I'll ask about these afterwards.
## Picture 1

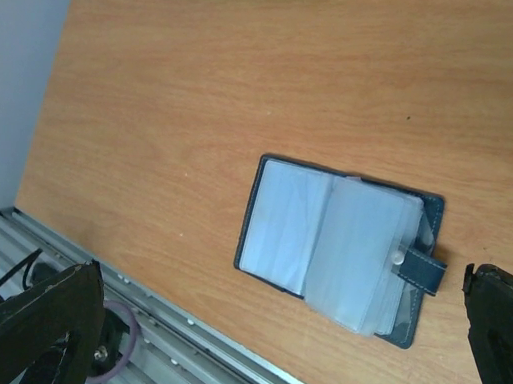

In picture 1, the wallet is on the right.
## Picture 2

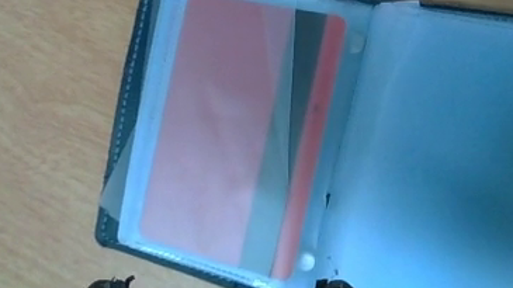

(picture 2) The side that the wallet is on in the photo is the right.
